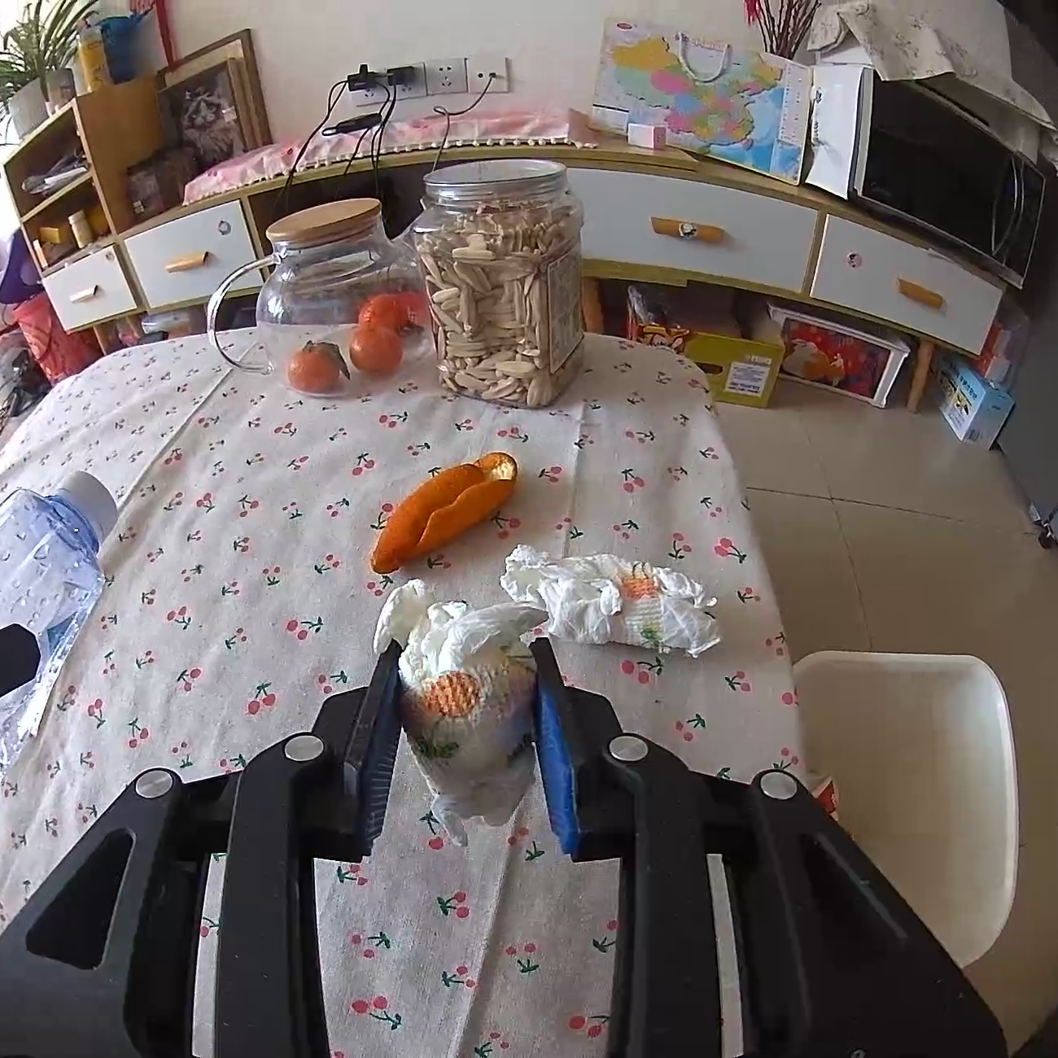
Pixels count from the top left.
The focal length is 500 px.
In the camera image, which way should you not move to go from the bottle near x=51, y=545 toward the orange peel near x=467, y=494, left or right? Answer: Left
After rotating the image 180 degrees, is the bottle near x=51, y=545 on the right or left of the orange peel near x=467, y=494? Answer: Right
